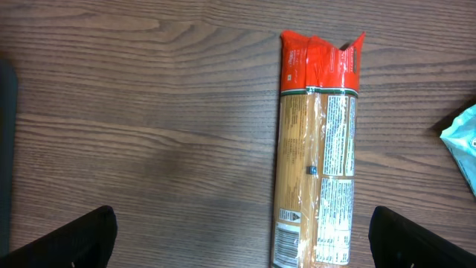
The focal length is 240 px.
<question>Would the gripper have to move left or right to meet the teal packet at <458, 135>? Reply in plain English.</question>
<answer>Right, as far as I can tell.</answer>
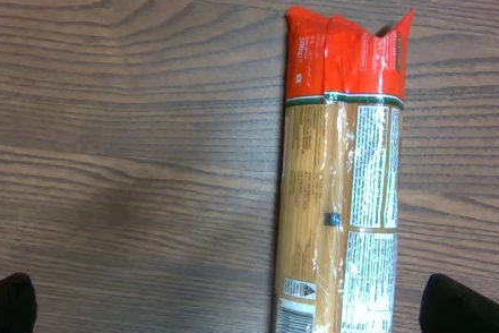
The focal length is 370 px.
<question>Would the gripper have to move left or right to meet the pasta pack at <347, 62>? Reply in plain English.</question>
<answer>Right, as far as I can tell.</answer>
